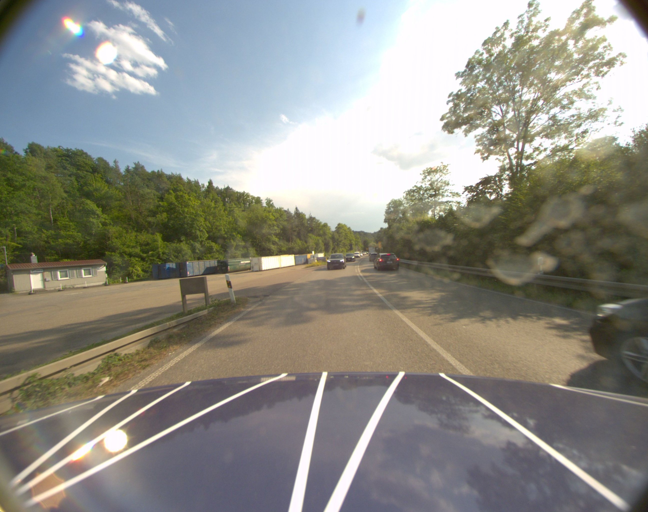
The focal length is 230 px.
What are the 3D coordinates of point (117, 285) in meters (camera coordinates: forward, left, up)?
(32.43, 29.61, -3.77)

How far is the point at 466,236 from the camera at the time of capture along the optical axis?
13.5m

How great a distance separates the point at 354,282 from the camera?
1302cm

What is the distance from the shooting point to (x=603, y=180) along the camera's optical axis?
7.43 m

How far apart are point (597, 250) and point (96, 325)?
18413mm

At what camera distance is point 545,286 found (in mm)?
7013

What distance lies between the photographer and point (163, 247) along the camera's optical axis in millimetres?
44313

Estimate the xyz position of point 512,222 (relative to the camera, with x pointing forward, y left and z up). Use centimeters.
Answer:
(1047, -864, 168)

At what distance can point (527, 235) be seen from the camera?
30.3 ft

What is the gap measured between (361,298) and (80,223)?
5444 centimetres

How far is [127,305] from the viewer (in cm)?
1360

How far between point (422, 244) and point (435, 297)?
44.9 feet

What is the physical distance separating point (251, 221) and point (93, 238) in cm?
3351

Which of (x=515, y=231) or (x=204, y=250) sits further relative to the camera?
(x=204, y=250)

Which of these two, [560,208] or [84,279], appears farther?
[84,279]

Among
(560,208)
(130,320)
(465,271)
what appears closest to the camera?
(560,208)

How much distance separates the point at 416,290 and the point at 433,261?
959 cm

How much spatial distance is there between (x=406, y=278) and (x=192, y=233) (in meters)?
55.3

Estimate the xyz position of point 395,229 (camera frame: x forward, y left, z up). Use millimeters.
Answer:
(39340, -12163, 5027)

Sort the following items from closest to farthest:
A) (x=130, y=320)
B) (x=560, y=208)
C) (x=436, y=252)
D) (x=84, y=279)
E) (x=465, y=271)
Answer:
(x=560, y=208) → (x=130, y=320) → (x=465, y=271) → (x=436, y=252) → (x=84, y=279)

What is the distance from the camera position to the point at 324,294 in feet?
31.8

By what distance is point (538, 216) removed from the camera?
8094 mm

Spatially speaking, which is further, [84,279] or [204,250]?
[204,250]
